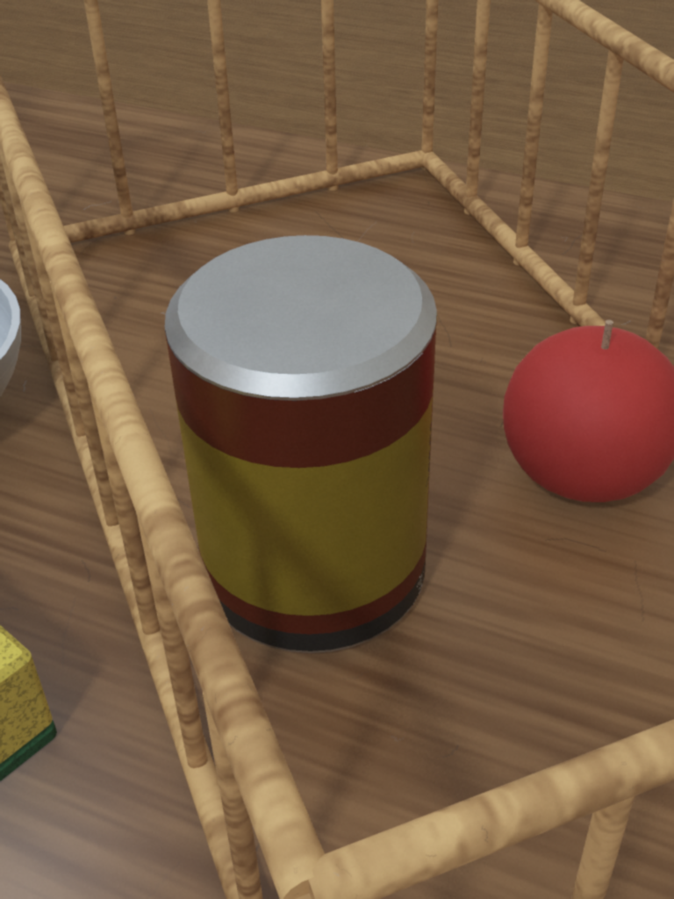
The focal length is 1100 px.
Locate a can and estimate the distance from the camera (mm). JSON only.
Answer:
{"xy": [307, 435], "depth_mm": 281}

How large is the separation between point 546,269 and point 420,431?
0.684 ft

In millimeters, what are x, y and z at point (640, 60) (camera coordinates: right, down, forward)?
(104, -134, 378)

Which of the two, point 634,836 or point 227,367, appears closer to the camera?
point 227,367

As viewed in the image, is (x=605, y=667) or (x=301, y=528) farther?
(x=605, y=667)

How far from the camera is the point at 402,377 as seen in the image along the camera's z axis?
0.282 metres

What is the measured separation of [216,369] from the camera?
27.8cm

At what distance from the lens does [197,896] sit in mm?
287

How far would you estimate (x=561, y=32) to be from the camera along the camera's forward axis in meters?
2.898

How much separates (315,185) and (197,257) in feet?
0.260

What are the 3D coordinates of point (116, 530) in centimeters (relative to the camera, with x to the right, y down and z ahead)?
(-7.5, 2.8, 37.3)

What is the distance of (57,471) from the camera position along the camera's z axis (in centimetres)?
41.1

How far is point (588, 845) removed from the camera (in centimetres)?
19.0

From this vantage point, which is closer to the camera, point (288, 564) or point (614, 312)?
point (288, 564)

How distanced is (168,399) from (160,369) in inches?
0.83

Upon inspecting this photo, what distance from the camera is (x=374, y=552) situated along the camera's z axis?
31.8 centimetres

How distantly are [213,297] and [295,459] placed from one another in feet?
0.168

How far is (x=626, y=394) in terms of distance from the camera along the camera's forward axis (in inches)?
13.94
